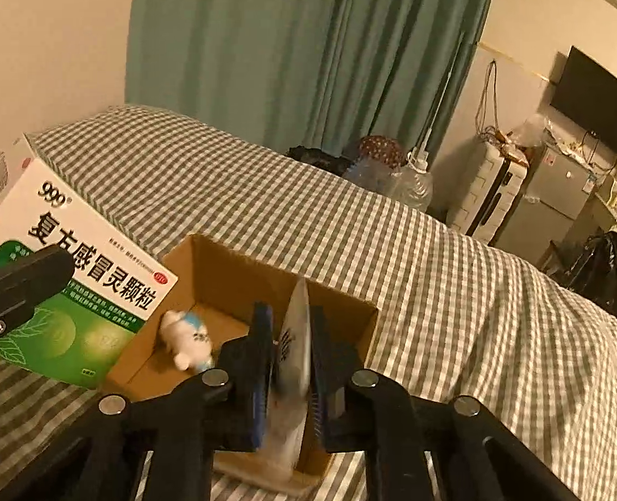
Measured from the camera, the closer of the checked bed cover located at (452,276) and the brown cardboard box located at (234,292) is the brown cardboard box.
In camera coordinates, the small white toy located at (188,338) has a depth of 322 millimetres.
The spot at (313,148) sits 2358 millimetres from the camera.
The camera sees the spot at (497,37) at a depth of 1493 millimetres.
The spot at (189,162) appears at a camera distance of 597 millimetres.
Relative to the camera, the spot at (156,124) sits at a depth of 630 millimetres.
In the comparison between the spot at (181,75) and the spot at (241,227), the closer to the camera is the spot at (241,227).
Straight-line distance, the brown cardboard box located at (234,292) to the spot at (241,227): 167 millimetres.
